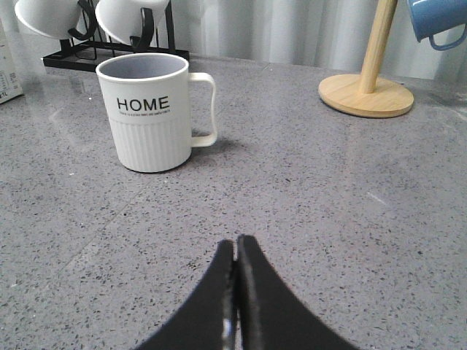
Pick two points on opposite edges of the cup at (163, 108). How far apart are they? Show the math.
Actual size ≈ 11.5 cm
Endpoints: (149, 53), (178, 165)
Apparent size = sqrt((178 - 149)^2 + (165 - 53)^2) = 116 px
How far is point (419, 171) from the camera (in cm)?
36.4
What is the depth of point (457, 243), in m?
0.282
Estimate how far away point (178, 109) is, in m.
0.330
